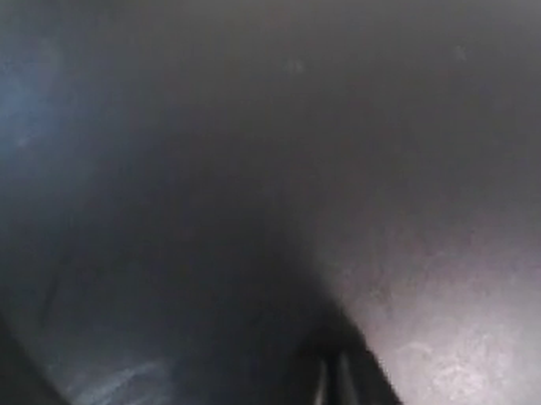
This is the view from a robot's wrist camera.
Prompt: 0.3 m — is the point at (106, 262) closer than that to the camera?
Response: Yes.

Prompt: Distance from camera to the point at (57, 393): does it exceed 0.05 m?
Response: Yes.

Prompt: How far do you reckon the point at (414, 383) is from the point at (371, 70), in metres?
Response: 0.053

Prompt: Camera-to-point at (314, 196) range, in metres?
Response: 0.126

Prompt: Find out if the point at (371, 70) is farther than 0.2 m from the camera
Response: No.

